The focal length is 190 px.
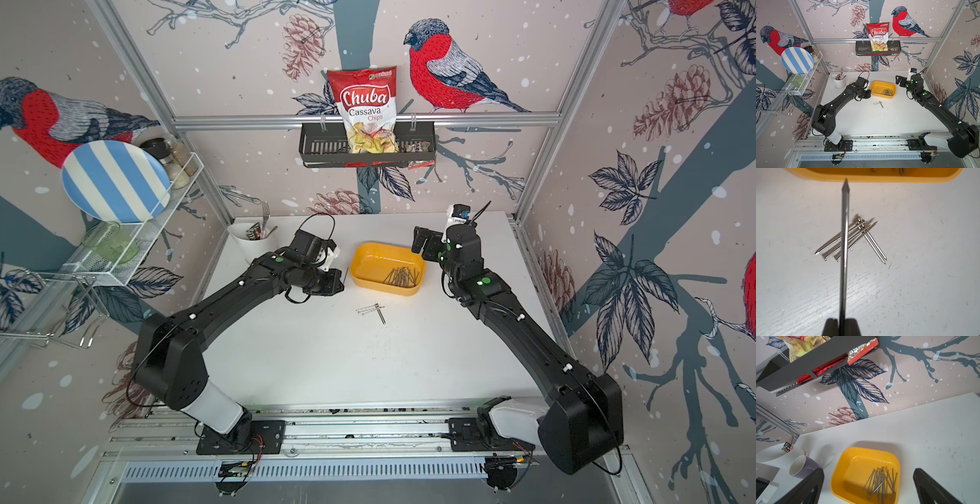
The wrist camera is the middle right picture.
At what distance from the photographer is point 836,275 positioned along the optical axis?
245 mm

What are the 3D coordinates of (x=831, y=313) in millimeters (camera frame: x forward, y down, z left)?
(249, 71, 47)

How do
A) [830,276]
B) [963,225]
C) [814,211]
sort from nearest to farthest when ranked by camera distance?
1. [814,211]
2. [830,276]
3. [963,225]

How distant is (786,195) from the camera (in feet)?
0.649

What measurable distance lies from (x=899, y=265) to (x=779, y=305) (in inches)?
6.74

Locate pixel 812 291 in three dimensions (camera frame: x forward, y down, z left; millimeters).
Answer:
(232, 43, 68)

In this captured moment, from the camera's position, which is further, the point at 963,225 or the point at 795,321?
the point at 963,225

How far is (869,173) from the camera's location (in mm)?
246

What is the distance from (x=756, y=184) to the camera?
180mm

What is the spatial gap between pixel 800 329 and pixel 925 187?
0.858ft

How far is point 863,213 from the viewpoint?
253 mm

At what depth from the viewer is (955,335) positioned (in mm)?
385

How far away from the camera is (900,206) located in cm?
28.4

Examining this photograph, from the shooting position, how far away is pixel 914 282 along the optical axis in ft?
1.039

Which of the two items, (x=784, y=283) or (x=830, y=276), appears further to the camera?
(x=830, y=276)

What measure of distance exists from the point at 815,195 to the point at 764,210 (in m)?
0.059

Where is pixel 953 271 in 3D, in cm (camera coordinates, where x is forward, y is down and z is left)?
(36.3, 2.8, -14.7)

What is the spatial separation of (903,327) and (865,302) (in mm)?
82

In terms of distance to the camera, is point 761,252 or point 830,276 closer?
point 761,252

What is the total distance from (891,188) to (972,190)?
0.188 meters

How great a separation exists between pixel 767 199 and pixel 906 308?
24.6 cm

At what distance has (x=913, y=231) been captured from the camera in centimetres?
30.3

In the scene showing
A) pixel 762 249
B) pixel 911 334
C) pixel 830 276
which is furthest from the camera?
pixel 911 334
